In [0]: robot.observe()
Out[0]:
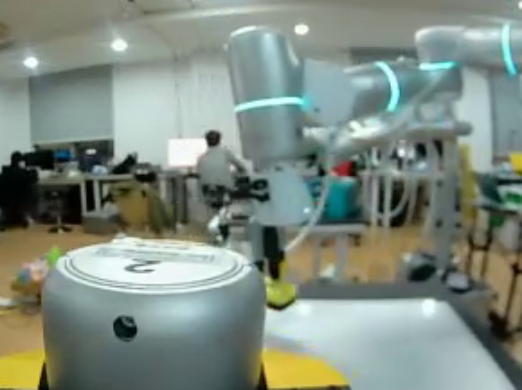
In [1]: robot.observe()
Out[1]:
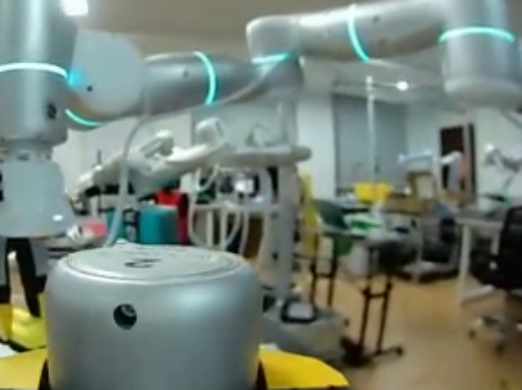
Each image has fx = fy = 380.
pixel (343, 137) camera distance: 4.761 meters.
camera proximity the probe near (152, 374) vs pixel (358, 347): The probe near (152, 374).
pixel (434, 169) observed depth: 4.351 meters.
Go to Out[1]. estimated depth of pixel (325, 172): 4.760 meters.
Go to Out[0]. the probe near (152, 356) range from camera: 0.066 meters.
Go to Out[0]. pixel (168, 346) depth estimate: 0.067 meters.
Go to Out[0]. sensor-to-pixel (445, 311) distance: 0.690 meters.
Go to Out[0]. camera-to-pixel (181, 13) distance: 3.723 meters.
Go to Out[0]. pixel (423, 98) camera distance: 0.722 meters.
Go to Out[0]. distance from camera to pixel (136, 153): 5.047 meters.
